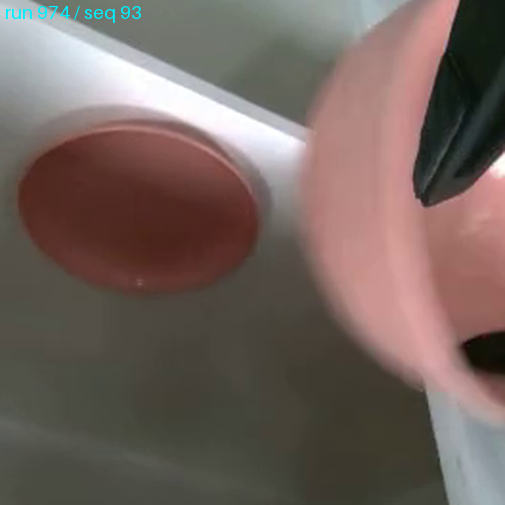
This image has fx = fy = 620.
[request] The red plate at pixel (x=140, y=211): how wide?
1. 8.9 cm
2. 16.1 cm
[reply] 2.
